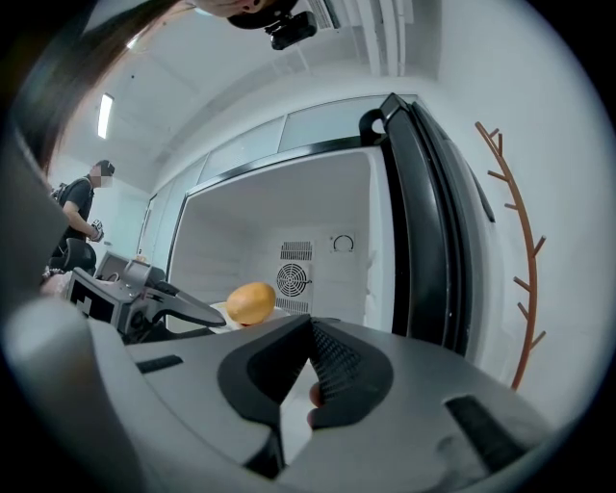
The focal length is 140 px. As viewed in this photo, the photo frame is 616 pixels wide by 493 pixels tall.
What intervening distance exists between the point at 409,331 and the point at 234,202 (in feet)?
1.009

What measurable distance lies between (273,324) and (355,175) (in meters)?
0.176

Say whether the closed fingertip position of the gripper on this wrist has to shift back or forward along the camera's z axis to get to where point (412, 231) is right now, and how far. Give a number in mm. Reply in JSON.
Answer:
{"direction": "back", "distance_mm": 28}

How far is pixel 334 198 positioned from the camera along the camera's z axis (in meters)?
0.221

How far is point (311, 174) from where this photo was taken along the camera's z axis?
17.4 cm

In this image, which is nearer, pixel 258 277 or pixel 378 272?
pixel 378 272

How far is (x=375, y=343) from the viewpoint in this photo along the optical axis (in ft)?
0.210

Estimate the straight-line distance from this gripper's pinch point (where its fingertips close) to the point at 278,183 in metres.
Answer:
0.173

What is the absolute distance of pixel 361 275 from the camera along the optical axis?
29.5cm

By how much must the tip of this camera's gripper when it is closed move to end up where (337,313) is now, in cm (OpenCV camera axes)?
(6.8, 9.5, 19.0)

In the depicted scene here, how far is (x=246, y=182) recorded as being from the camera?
198 mm

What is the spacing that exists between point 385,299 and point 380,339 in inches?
1.48

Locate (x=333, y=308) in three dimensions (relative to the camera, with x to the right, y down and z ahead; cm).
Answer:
(5.3, 13.9, 30.1)

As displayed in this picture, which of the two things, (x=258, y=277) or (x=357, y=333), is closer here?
(x=357, y=333)

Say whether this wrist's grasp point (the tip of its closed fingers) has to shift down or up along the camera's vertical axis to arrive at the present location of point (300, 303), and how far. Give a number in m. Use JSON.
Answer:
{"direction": "down", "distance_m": 0.085}

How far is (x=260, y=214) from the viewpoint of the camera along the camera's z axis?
0.306 m

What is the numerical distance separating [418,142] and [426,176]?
0.091ft

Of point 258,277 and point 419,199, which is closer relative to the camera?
point 419,199

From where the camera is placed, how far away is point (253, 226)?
15.33 inches

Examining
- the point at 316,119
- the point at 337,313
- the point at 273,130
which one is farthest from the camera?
the point at 273,130

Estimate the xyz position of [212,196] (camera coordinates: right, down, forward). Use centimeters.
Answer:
(-18.2, -9.1, 23.7)

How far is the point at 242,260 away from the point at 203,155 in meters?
1.900

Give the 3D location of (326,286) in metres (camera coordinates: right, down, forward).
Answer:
(0.039, 0.092, 0.317)

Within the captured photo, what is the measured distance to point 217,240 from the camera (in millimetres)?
326

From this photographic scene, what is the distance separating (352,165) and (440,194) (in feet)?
0.361

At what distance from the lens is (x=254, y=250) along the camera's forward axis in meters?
0.409

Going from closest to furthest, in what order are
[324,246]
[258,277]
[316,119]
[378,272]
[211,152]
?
[378,272]
[324,246]
[258,277]
[316,119]
[211,152]
